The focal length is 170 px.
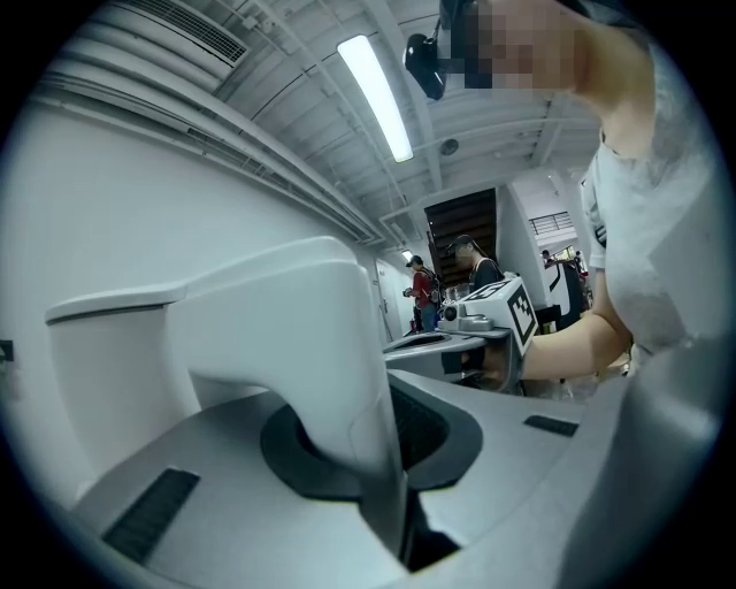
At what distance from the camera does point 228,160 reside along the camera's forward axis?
3.263 ft

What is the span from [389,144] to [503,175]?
1775 millimetres

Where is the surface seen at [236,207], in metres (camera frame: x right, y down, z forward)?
(-1.053, -0.685, 1.111)

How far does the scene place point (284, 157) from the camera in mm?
1092

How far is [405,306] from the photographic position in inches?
183.97

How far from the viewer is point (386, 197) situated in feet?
7.698

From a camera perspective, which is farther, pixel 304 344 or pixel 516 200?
pixel 516 200

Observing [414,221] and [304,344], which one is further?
[414,221]

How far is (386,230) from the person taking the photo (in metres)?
3.001

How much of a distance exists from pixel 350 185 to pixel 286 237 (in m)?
1.113

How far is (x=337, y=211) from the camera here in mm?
1989

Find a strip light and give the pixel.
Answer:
[373,98]

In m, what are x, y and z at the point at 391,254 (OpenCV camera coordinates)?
(0.604, -0.975, 4.334)

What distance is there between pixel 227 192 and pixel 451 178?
2.626 m

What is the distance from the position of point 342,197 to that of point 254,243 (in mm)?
1054

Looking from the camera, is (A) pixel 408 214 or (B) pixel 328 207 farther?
(A) pixel 408 214

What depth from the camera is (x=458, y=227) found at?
2.711m

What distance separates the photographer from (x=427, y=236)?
337.7 centimetres
